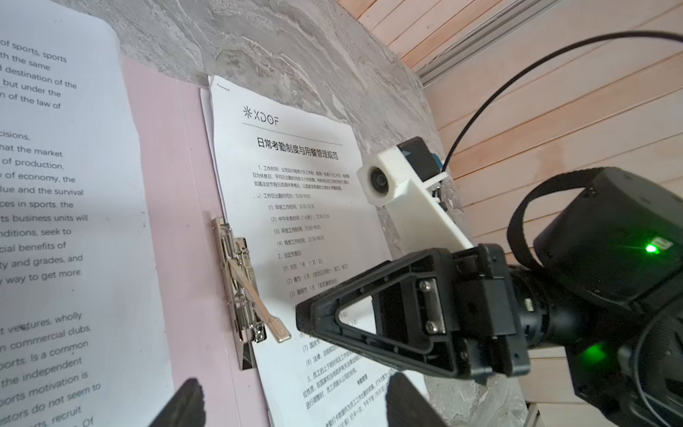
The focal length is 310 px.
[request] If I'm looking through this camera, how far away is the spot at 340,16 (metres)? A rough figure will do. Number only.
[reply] 0.53
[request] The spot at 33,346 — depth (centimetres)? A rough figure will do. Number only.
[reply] 12
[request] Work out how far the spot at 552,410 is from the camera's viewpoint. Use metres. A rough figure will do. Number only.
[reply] 0.68
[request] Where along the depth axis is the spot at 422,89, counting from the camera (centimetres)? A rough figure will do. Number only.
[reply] 79
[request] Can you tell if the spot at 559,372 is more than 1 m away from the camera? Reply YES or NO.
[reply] NO
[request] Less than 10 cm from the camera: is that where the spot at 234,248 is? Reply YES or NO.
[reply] NO
